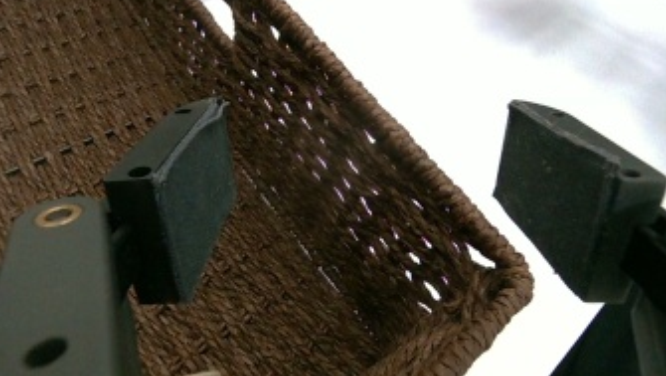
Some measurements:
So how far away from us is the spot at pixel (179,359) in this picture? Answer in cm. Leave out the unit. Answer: 19.6
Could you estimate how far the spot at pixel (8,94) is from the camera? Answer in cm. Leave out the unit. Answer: 24.3
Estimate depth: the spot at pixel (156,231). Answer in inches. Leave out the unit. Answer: 3.1
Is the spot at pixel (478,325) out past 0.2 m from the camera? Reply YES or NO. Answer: NO.
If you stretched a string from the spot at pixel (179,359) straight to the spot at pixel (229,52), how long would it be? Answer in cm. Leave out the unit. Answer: 14.3
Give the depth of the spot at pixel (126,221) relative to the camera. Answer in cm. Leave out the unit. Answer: 8.0
